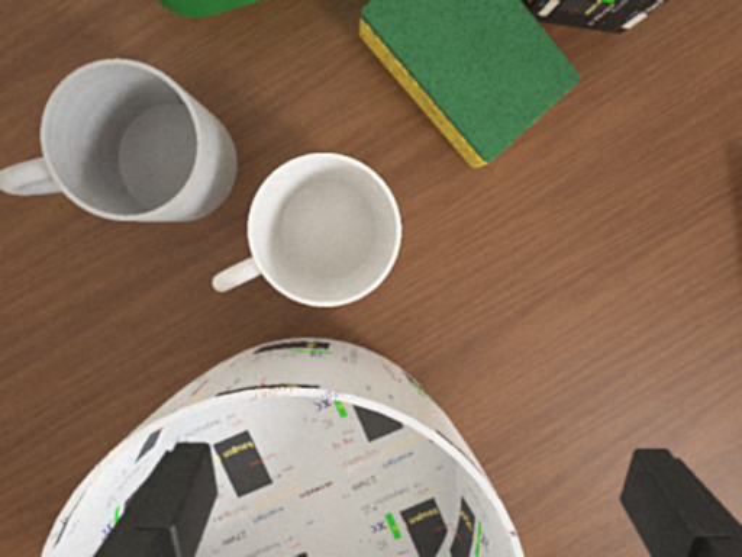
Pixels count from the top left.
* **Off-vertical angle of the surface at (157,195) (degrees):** 90
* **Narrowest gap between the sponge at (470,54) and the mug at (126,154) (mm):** 101
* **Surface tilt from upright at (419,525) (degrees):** 90
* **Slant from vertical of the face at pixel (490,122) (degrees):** 90
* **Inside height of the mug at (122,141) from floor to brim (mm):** 72
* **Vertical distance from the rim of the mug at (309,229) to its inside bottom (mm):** 62
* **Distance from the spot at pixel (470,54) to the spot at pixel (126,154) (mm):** 213
